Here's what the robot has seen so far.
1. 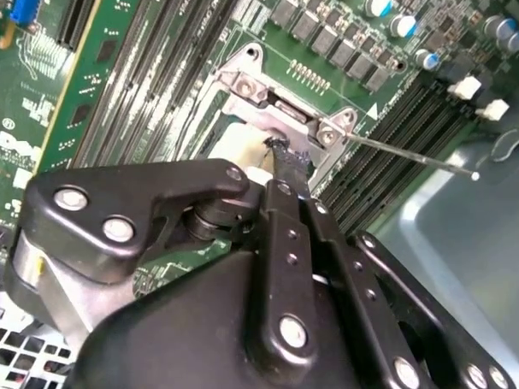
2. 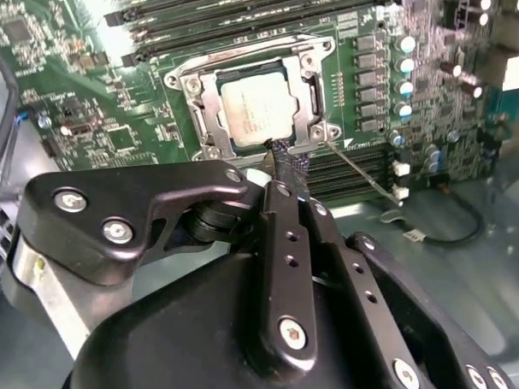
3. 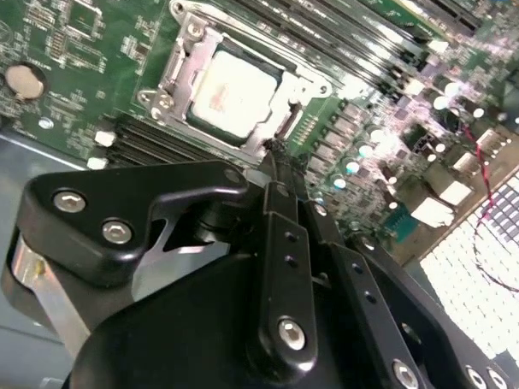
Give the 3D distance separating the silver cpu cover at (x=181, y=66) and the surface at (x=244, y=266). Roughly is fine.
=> The distance is about 146 mm.
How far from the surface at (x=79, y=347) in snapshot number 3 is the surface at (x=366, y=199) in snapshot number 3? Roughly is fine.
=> roughly 221 mm
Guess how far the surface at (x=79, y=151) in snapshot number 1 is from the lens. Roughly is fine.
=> It's 162 mm away.
